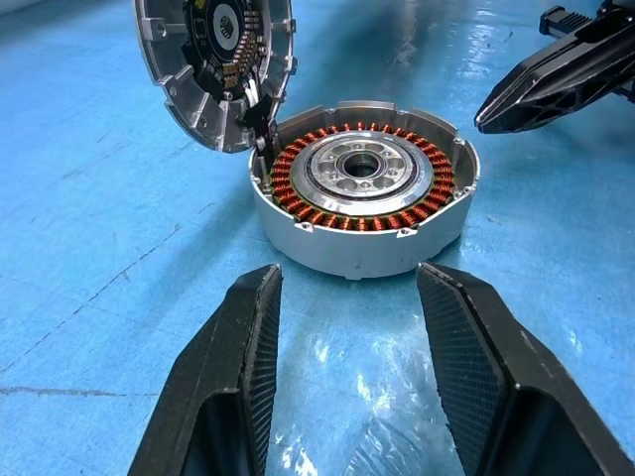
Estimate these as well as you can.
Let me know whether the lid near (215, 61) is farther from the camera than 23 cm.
no
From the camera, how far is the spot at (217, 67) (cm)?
~14.2 cm
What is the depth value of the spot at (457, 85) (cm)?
~27.0 cm
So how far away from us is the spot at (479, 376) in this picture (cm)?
~6.8 cm
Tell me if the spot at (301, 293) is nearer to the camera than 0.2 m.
yes
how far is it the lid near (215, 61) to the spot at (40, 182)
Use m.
~0.146 m
